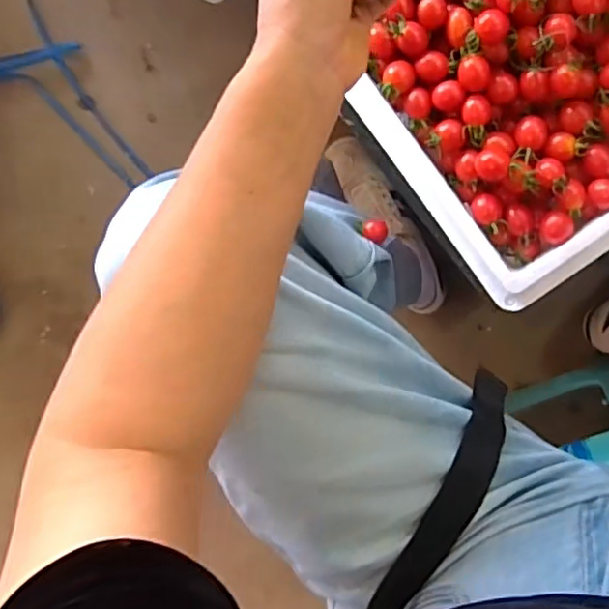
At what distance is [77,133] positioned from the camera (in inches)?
34.31

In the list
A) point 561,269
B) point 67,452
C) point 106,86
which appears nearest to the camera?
point 67,452

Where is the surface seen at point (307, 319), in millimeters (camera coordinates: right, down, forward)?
(4, 9, 399)

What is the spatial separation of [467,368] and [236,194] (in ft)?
1.80

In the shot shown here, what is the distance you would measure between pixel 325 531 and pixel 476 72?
0.33 meters

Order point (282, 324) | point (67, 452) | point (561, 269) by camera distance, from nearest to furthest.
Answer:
point (67, 452)
point (282, 324)
point (561, 269)

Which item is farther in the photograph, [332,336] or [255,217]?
[332,336]

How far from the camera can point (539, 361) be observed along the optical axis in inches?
30.33

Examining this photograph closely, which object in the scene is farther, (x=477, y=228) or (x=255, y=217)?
(x=477, y=228)

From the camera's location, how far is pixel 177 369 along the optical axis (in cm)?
30.9

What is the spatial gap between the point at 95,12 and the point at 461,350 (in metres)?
0.65

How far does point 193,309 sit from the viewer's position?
1.017ft

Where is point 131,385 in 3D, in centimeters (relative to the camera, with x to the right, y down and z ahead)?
(-7.5, 3.5, 29.9)

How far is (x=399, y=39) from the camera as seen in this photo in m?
0.44

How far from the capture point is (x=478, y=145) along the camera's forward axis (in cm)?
44.6

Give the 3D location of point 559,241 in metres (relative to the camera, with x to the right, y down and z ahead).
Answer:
(0.192, -0.047, 0.439)

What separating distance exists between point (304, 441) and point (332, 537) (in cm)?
6.5

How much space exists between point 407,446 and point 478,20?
12.00 inches

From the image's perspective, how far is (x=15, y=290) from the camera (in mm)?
922

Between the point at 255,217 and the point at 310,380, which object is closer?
the point at 255,217

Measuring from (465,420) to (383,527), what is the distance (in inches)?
3.69

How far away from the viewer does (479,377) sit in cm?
49.7

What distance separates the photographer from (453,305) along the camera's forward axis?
0.77 metres
